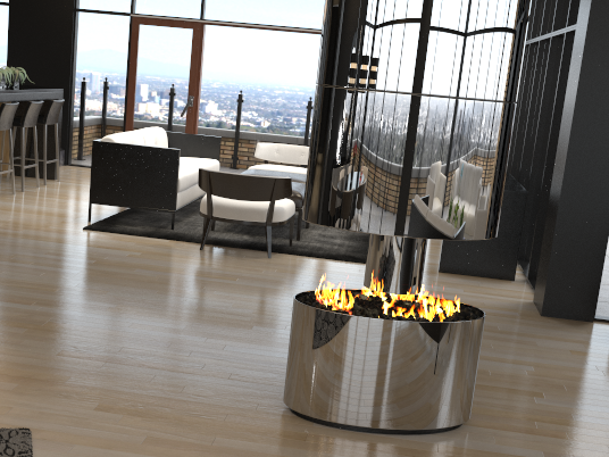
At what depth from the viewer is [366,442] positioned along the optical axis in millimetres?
4315

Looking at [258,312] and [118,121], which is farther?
[118,121]

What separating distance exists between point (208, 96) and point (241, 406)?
10772 millimetres

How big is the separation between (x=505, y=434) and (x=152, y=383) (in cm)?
167

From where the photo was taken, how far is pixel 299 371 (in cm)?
449

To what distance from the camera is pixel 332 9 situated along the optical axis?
14.0 feet

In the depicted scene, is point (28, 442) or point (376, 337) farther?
point (376, 337)

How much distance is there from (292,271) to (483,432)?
11.2 ft

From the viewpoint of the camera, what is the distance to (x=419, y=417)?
14.6 ft

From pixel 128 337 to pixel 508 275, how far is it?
3.89 metres

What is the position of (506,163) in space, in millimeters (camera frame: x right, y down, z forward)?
(877, -281, 4472)

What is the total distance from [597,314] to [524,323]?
0.68 meters

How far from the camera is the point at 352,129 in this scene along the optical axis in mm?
4245

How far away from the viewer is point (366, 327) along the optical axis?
4.34m

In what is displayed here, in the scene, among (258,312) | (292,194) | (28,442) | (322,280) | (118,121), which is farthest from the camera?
(118,121)

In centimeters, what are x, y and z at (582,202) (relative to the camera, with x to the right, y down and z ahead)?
(190, -17, 703)

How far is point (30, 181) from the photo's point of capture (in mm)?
11494

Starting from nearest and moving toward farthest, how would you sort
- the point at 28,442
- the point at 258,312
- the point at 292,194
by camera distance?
the point at 28,442
the point at 258,312
the point at 292,194

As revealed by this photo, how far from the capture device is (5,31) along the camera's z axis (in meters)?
13.3

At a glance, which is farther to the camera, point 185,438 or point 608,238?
point 608,238

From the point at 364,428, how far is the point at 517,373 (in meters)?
1.52

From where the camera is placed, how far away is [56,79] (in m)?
13.2

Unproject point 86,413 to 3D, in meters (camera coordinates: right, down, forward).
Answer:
(-0.95, 0.81, 4.29)
